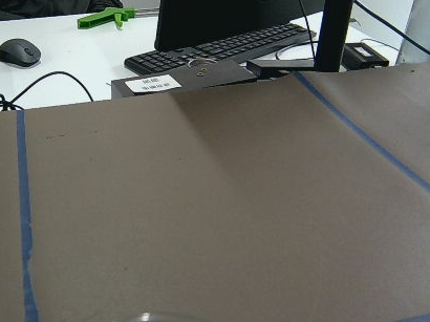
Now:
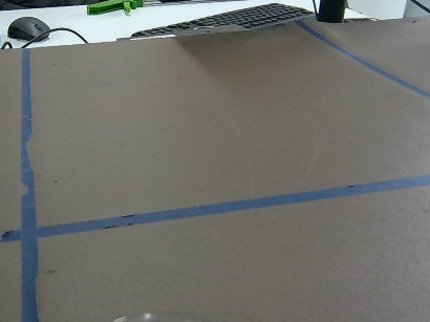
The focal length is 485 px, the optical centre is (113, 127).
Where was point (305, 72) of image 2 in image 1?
[306, 151]
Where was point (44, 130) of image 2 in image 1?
[45, 243]
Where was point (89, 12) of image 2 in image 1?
[80, 26]
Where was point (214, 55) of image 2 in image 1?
[213, 122]
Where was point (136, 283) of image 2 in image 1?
out of view
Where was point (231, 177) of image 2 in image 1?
[237, 318]
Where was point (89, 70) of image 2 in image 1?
[87, 146]
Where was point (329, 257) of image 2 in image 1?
out of view
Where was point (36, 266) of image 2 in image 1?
out of view
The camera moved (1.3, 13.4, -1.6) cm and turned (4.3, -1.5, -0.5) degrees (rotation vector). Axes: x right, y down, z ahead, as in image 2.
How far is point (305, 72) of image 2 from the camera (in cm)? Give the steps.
Match in image 1: (306, 151)
Lens distortion: small
With the camera's turn undone = (306, 151) rotated by (-4.3, 1.5, 0.5) degrees = (322, 190)
Shift in y = 190 - 72 = 118 px
Pixels from centre = 190 - 127 = 63 px
Depth = (focal length × move down - pixels from centre × move ahead) / shift = (485 × 13.4 - 63 × (-1.6)) / 118 = (6499 - (-100.8)) / 118 = 6599.8 / 118 = 55.9 cm
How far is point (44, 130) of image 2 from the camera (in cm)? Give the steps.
Match in image 1: (45, 243)
Lens distortion: small
With the camera's turn undone = (45, 243) rotated by (-4.3, 1.5, 0.5) degrees = (55, 281)
Shift in y = 281 - 130 = 151 px
Pixels from centre = 281 - 127 = 154 px
Depth = (focal length × move down - pixels from centre × move ahead) / shift = (485 × 13.4 - 154 × (-1.6)) / 151 = (6499 - (-246.4)) / 151 = 6745.4 / 151 = 44.7 cm
